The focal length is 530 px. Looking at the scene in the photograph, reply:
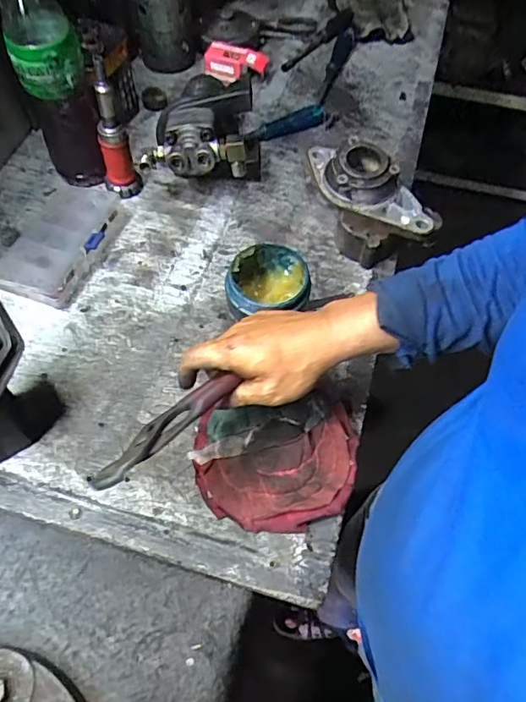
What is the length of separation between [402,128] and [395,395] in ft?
1.880

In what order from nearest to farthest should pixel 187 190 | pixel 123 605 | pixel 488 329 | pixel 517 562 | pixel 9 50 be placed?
pixel 517 562 < pixel 488 329 < pixel 123 605 < pixel 9 50 < pixel 187 190

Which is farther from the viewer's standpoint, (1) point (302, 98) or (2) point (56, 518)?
(1) point (302, 98)

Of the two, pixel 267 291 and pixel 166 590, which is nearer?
pixel 166 590

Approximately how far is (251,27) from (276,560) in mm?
877

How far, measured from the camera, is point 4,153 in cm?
76.1

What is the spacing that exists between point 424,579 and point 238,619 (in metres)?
0.265

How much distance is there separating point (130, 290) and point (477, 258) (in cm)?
41.1

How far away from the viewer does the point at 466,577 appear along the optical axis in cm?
28.2

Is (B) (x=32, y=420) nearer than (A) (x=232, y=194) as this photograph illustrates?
Yes

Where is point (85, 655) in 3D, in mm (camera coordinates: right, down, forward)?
(-164, 282, 488)

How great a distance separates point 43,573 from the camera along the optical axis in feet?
1.731

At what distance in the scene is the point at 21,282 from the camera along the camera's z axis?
2.089 feet

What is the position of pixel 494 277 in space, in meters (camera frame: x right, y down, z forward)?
(0.192, -0.061, 0.438)

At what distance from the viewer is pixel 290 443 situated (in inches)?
22.07

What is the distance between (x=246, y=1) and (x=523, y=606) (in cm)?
105.7

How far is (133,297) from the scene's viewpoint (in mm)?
661

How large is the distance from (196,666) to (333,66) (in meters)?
0.903

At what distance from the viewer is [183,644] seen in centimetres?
49.3

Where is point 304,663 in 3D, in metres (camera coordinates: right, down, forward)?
(0.096, 0.730, 1.231)

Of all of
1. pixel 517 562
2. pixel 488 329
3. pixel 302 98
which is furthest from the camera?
pixel 302 98

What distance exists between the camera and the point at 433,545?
1.030 ft

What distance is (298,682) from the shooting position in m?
1.209
